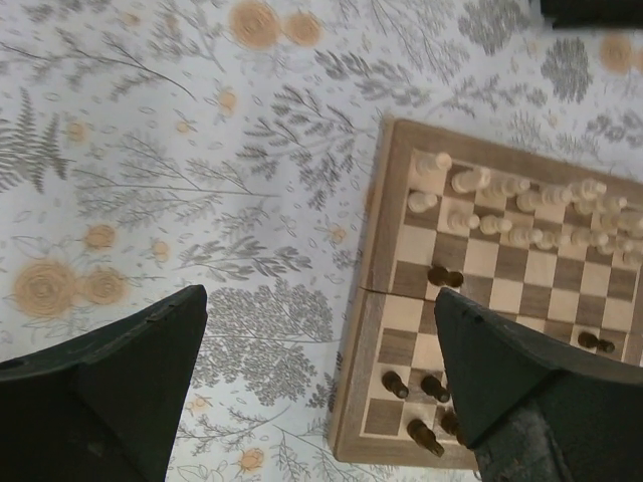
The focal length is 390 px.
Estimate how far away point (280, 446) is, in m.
0.34
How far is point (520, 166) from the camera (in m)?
0.34
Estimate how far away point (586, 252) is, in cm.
36.1
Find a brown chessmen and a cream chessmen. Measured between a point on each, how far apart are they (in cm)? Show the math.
Brown chessmen: at (418, 431), depth ≈ 31.6 cm
Cream chessmen: at (480, 223), depth ≈ 33.5 cm
Difference in the image plane ≈ 17.9 cm
Depth difference = 33.5 − 31.6 = 1.9 cm
Total distance = √(difference in the image plane² + depth difference²) = √(17.9² + 1.9²) = 18.0 cm
